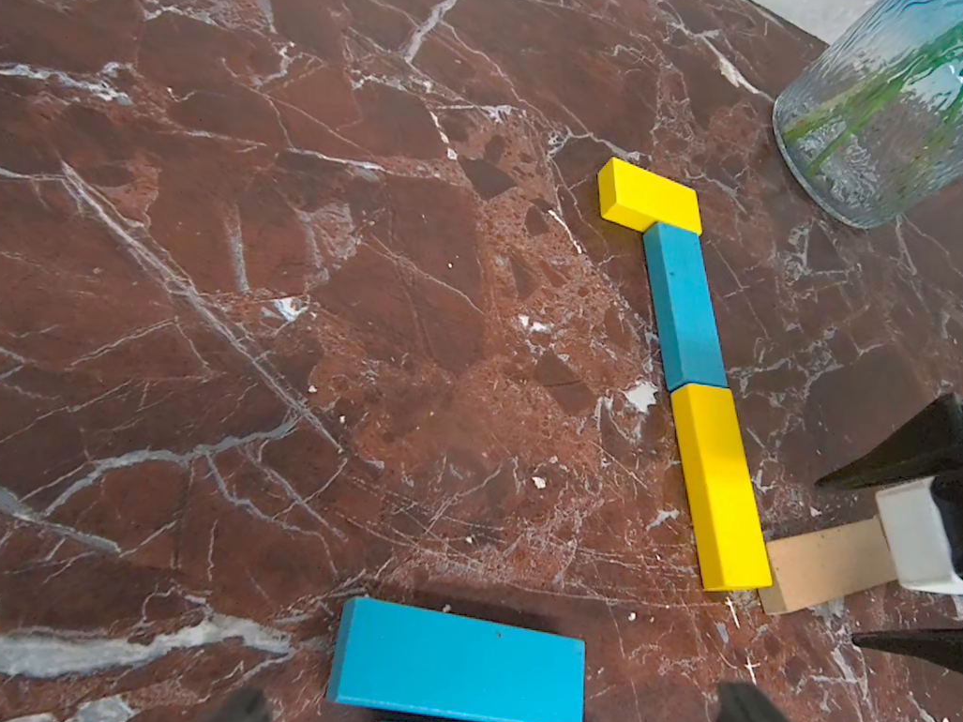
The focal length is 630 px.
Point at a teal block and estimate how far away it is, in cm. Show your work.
Pixel: (675, 248)
Opposite edges: (669, 225), (697, 382)
Size in the image = sqrt((697 - 669)^2 + (382 - 225)^2) = 159 px
Actual size: about 8.7 cm
Depth = focal length * actual size / size in the image = 630 * 8.7 / 159 = 34.5 cm
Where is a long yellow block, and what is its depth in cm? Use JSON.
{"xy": [718, 483], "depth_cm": 29.7}
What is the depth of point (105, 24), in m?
0.259
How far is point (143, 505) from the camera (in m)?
0.202
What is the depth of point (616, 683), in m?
0.251
